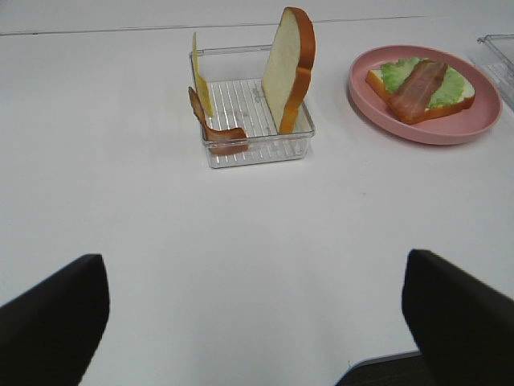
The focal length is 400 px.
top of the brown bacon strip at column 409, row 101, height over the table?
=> 1.4 inches
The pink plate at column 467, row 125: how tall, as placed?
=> 1.2 inches
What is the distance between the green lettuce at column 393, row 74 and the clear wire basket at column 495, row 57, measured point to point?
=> 9.1 inches
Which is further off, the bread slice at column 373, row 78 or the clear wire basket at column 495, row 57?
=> The clear wire basket
